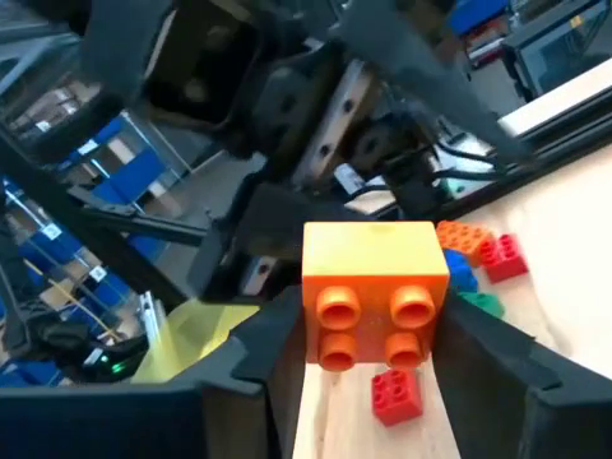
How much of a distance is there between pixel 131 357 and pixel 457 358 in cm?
71.6

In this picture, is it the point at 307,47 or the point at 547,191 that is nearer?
the point at 307,47

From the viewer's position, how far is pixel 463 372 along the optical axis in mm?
79

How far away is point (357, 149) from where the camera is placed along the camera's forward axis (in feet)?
0.608

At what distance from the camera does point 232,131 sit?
168 mm

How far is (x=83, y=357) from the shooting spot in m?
0.687

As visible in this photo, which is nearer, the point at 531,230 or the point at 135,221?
the point at 531,230

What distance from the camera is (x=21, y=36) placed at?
3.873 meters

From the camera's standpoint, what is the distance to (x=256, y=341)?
0.239 feet

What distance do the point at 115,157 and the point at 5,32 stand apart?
1.314 m

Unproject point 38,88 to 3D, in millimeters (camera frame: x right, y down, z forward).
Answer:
(-2638, -1396, 4265)

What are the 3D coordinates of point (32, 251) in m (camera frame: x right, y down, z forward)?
(-2.008, 0.166, 3.166)

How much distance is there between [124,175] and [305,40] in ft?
14.049

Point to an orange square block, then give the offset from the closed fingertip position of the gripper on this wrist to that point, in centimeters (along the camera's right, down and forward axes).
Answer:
(371, 300), offset (-0.4, -0.4, -1.8)

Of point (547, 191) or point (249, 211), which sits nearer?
point (249, 211)

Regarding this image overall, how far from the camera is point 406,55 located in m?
0.133

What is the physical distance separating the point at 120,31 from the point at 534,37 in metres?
2.113

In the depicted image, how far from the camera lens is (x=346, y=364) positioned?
0.319 feet
